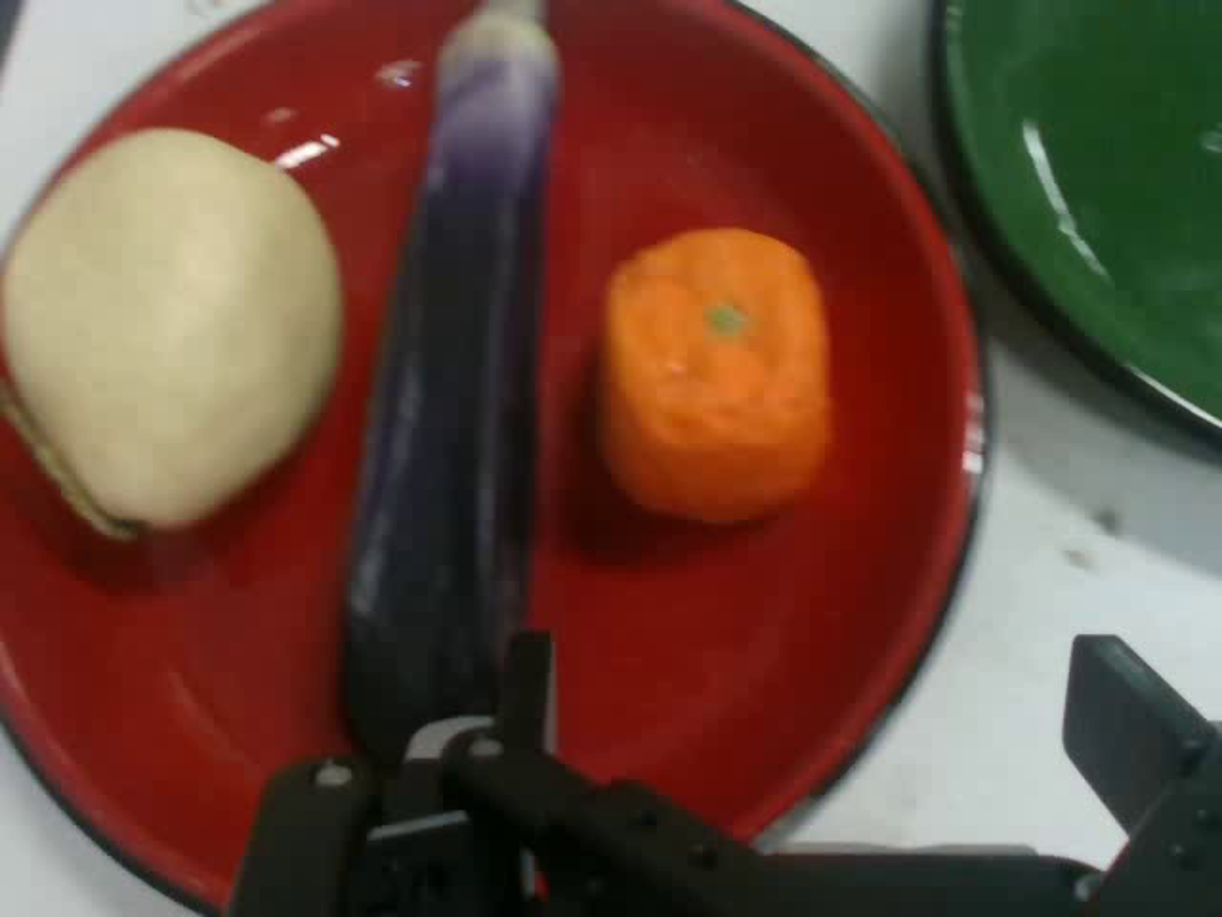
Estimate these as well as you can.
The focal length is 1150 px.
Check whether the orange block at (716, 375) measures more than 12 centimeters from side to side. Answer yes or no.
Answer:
no
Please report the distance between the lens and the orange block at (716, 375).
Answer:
Roughly 9 inches.
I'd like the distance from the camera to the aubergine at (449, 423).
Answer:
The depth is 10 inches.
